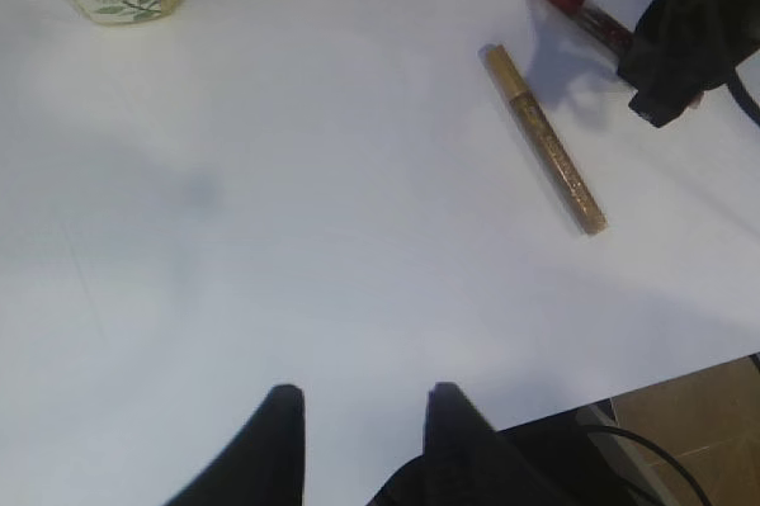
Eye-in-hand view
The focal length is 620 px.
Operator: Figure out the distance from the fingertips to the gold pen at (524, 105). In cm, please. Return JSON.
Robot: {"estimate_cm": 30.2}
Operator: how far left or right do the fingers have to go to be in line with the yellow bottle at (109, 1)
In cm, please. Return JSON. Positive means right.
Robot: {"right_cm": -13.2}
Operator: How much up-down offset separates the yellow bottle at (109, 1) from the TCP's approach line in the tool frame? In cm, please. Return JSON. Count up as positive.
Robot: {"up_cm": 8.3}
Operator: would 10 cm of forward travel leave the gripper short of the yellow bottle at (109, 1)
Return JSON.
Robot: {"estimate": true}
